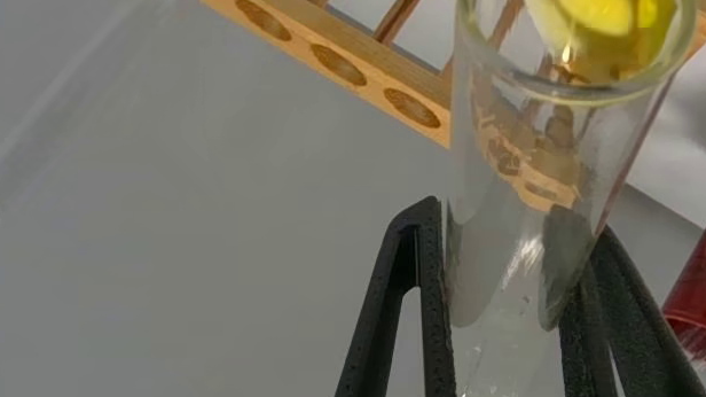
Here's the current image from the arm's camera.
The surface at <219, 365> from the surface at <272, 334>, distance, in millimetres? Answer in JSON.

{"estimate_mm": 36}

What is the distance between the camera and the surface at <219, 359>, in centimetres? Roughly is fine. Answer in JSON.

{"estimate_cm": 45}

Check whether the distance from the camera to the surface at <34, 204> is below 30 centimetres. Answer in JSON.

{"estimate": false}

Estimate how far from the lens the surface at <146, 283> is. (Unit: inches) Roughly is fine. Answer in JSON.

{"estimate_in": 18}

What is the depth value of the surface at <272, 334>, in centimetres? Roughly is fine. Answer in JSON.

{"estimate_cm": 45}

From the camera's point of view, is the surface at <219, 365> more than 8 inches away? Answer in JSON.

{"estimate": true}

